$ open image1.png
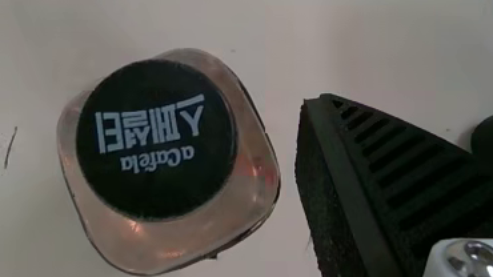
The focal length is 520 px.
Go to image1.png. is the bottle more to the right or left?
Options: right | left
left
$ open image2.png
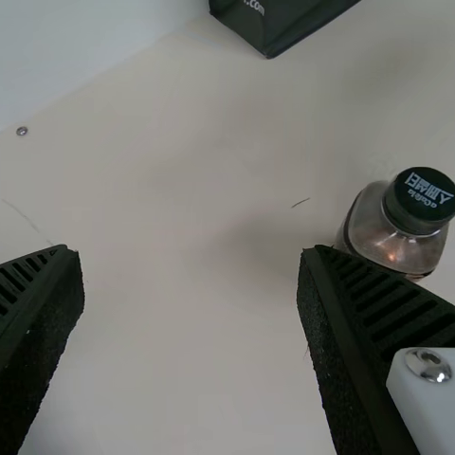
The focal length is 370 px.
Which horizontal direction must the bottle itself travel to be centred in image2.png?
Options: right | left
left
